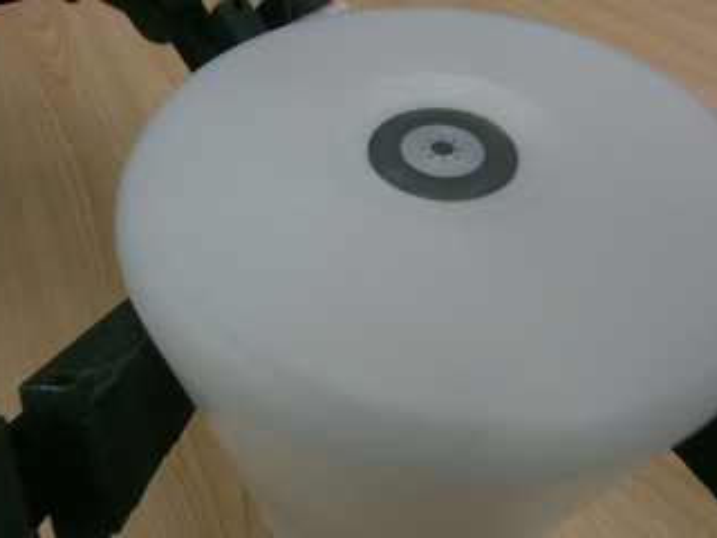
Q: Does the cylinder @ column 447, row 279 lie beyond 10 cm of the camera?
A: No
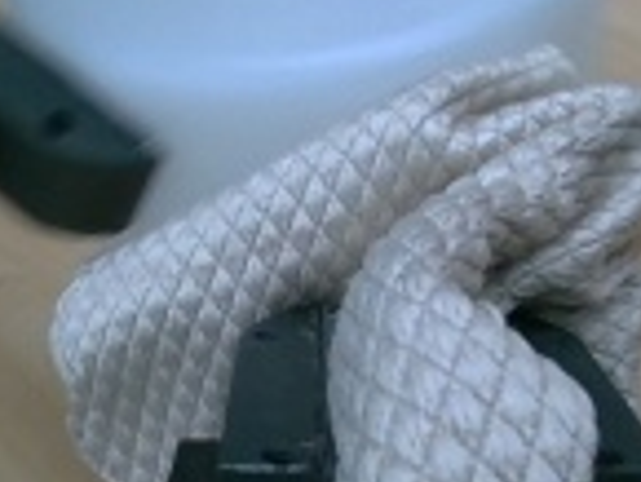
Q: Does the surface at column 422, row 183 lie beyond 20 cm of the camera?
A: No
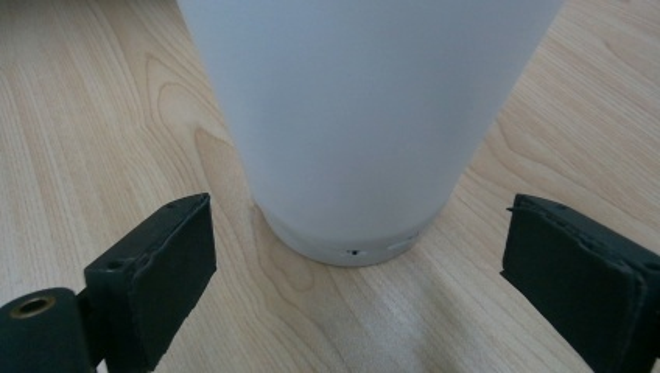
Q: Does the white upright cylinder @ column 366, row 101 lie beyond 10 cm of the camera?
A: No
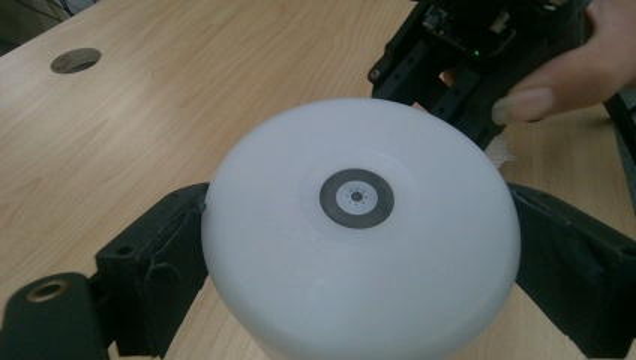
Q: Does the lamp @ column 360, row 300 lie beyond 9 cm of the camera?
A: No
